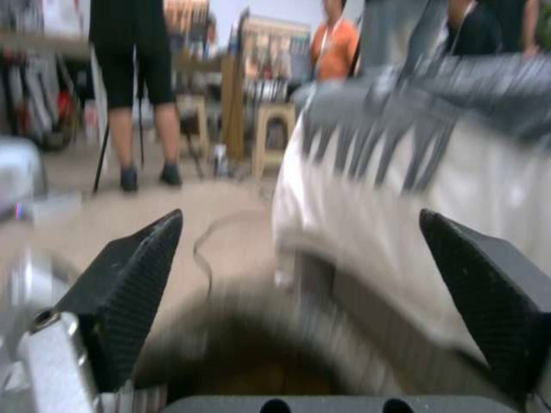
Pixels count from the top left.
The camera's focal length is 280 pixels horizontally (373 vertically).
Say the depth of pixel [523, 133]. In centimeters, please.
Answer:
33 cm
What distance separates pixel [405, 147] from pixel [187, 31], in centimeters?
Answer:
266 cm
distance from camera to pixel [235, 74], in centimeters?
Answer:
239 cm
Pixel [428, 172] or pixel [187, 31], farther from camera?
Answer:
Pixel [187, 31]
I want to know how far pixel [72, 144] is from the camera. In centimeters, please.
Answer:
268 cm
